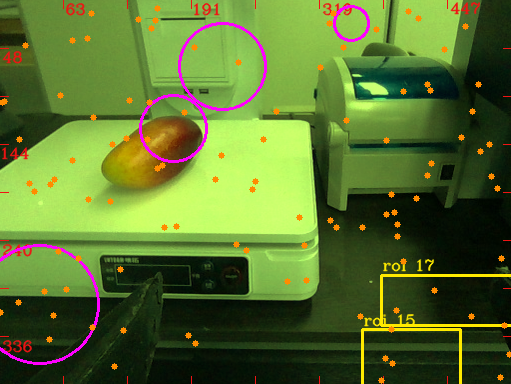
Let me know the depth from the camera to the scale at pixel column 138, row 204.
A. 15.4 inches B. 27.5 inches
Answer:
A
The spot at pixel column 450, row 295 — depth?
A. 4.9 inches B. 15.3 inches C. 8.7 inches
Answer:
B
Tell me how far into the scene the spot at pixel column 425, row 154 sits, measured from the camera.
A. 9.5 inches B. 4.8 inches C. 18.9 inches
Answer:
C
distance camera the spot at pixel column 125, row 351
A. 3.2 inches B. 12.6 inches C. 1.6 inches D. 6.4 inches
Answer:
A
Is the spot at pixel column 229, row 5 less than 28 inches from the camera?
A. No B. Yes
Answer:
B
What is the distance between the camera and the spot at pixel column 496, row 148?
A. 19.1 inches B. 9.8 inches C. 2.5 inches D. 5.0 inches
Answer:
A
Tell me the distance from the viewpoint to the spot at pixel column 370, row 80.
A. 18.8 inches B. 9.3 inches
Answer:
A
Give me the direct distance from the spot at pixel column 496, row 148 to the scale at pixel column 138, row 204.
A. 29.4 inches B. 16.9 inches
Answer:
B
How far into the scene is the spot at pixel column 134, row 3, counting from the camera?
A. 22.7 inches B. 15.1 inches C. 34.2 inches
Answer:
A
